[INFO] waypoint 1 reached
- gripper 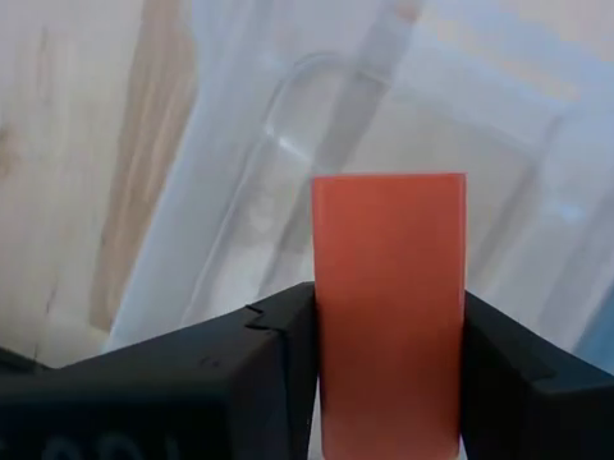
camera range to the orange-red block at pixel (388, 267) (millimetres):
84
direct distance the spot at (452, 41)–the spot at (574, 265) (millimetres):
122
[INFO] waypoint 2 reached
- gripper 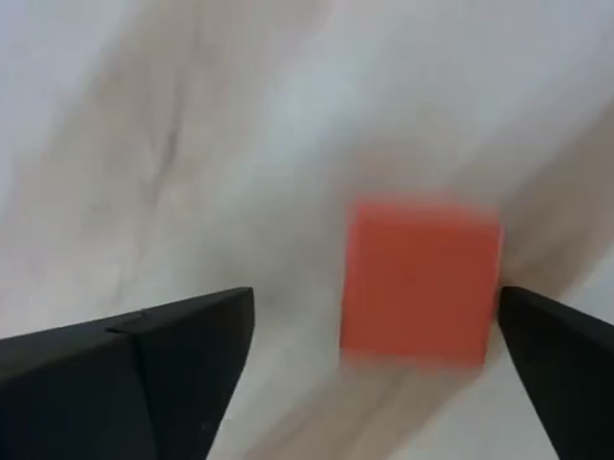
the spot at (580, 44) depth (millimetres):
96
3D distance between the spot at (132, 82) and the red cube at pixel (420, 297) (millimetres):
93
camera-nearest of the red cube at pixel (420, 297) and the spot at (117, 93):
red cube at pixel (420, 297)
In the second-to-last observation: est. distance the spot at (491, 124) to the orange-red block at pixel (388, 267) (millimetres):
132
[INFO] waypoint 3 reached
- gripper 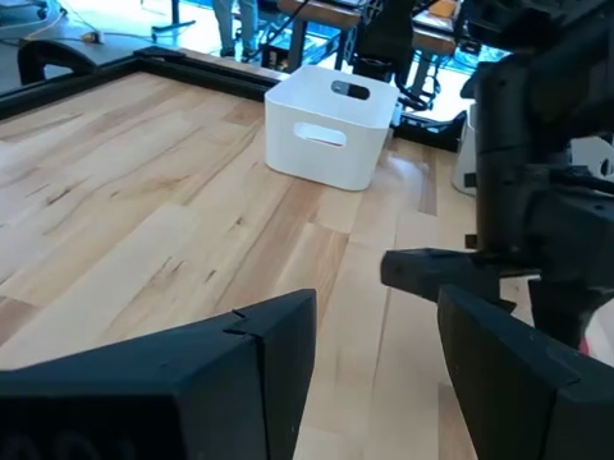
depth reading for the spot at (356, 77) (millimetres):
599
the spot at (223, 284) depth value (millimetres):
329
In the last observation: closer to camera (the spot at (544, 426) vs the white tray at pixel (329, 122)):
spot at (544, 426)
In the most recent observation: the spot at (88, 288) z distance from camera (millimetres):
306
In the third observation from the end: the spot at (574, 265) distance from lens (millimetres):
193
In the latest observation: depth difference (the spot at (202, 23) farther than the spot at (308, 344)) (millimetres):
3911
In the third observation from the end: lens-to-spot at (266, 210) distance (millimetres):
205
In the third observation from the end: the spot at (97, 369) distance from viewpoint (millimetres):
51
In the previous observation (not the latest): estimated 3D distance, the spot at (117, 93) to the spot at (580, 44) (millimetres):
120
